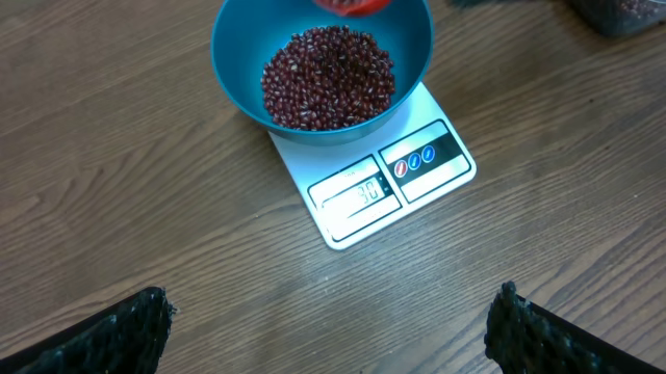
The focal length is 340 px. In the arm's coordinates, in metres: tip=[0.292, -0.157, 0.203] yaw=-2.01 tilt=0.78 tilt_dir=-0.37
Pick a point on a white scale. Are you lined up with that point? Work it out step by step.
White scale: pixel (368, 180)
Spot straight below the gripper: (348, 301)
Gap right in the image ≈ 0.020 m
Gap up in the image ≈ 0.104 m
Image right, in the arm's axes = (cos(yaw), sin(yaw)) = (cos(-2.01), sin(-2.01)) = (-0.425, -0.905)
Image up, in the arm's axes = (-sin(yaw), cos(yaw)) = (0.905, -0.425)
Move = gap right × image right + gap up × image up = 0.020 × (-0.425, -0.905) + 0.104 × (0.905, -0.425) = (0.086, -0.062) m
New position = tip + move = (0.292, -0.157) + (0.086, -0.062) = (0.378, -0.219) m
Distance to move = √(0.086² + (-0.062)²) = 0.106 m
Lined up (within 0.02 m)? 0.106 ≥ 0.02, so no
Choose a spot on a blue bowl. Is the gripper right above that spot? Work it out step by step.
Blue bowl: pixel (257, 24)
Spot straight below the gripper: (348, 301)
Gap right in the image ≈ -0.078 m
Gap up in the image ≈ 0.232 m
Image right, in the arm's axes = (cos(yaw), sin(yaw)) = (cos(-2.01), sin(-2.01)) = (-0.425, -0.905)
Image up, in the arm's axes = (-sin(yaw), cos(yaw)) = (0.905, -0.425)
Move = gap right × image right + gap up × image up = -0.078 × (-0.425, -0.905) + 0.232 × (0.905, -0.425) = (0.243, -0.028) m
New position = tip + move = (0.292, -0.157) + (0.243, -0.028) = (0.535, -0.185) m
Distance to move = √(0.243² + (-0.028)²) = 0.245 m
Lined up (within 0.02 m)? 0.245 ≥ 0.02, so no
